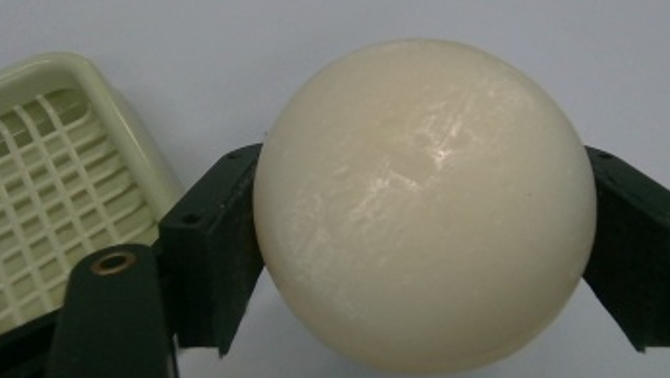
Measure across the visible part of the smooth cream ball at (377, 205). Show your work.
Actual size ≈ 6.1 cm
Edges: (254, 205), (595, 205)
Size in pixels = 595 - 254 = 341 px
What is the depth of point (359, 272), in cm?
6.5
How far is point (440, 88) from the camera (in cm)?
7.4
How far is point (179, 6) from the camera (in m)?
0.228
